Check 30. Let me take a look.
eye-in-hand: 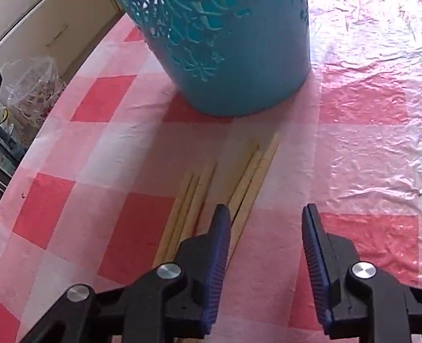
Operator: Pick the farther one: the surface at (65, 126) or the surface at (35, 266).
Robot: surface at (65, 126)
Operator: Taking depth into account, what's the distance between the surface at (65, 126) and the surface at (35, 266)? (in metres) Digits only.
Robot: 0.132
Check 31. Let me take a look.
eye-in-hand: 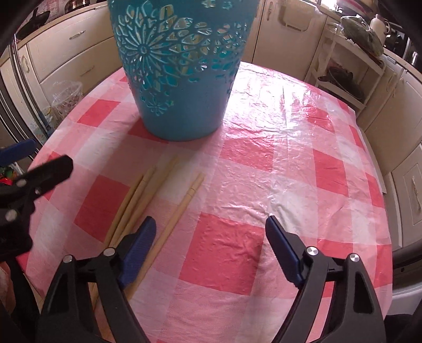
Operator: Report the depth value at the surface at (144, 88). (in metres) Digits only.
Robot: 0.108
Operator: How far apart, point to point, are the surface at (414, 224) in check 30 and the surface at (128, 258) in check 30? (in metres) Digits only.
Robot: 0.150
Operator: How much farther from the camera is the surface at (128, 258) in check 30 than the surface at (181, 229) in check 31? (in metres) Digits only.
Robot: 0.044
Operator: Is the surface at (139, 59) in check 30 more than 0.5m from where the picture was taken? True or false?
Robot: False.
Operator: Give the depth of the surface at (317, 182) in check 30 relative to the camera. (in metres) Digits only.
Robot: 0.150
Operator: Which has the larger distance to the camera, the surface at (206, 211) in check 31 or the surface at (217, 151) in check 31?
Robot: surface at (217, 151) in check 31
